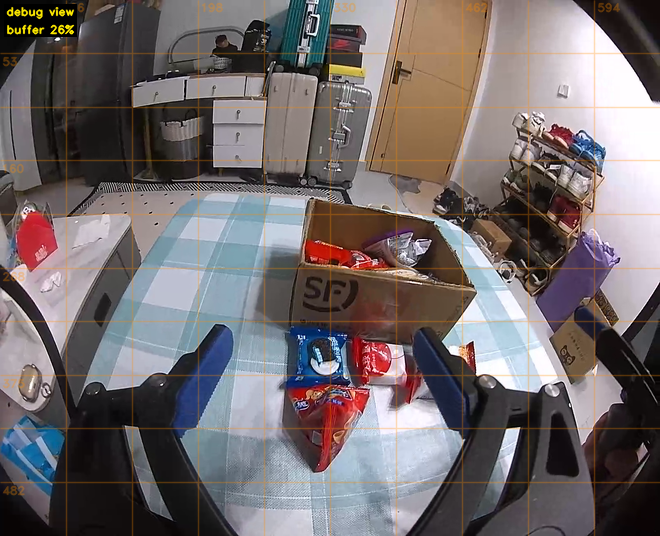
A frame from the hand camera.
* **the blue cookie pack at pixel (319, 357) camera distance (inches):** 9.9
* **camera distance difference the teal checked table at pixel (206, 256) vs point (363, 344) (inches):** 4.1
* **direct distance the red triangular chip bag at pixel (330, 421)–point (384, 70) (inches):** 92.3
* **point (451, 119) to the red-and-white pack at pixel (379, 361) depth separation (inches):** 67.8
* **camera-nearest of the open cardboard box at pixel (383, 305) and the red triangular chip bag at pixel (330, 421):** red triangular chip bag
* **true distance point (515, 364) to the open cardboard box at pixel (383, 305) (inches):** 10.9
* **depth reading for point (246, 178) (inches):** 66.7
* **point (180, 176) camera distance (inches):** 61.4
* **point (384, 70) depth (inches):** 65.8
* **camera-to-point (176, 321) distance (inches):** 11.0
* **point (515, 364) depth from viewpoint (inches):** 11.6
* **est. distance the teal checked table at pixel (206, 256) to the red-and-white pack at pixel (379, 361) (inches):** 11.9
